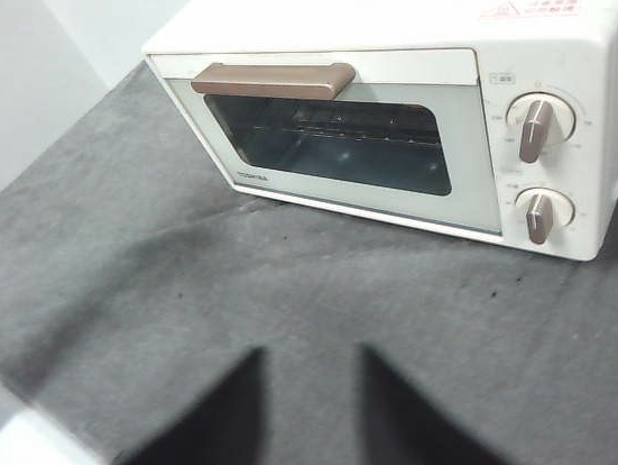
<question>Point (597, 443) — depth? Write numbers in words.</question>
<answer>thirty-one centimetres</answer>
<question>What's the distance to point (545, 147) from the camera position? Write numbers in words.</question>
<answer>thirty centimetres</answer>
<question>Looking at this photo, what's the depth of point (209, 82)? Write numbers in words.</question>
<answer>thirty-nine centimetres</answer>
